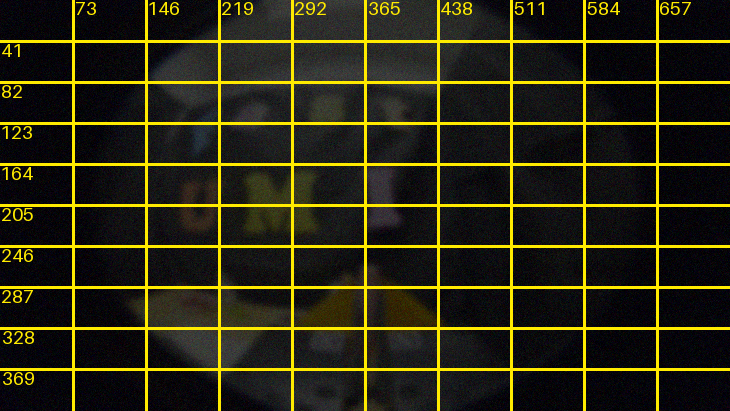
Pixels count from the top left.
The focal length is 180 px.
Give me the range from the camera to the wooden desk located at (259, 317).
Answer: Maybe 49 cm.
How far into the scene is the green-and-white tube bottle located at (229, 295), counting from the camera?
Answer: 41 cm or so.
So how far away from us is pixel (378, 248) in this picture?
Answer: Looks like 80 cm.
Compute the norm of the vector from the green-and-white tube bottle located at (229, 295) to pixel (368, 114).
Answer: Straight line: 115 cm.
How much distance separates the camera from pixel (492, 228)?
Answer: I'd say 65 cm.
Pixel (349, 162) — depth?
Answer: Depth: 84 cm.
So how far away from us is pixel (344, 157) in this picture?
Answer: Close to 84 cm.
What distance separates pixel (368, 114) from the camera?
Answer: It's 89 cm away.
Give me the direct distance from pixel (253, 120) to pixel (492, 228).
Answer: I get 134 cm.
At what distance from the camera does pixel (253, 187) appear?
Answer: Roughly 72 cm.
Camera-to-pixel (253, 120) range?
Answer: It's about 75 cm away.
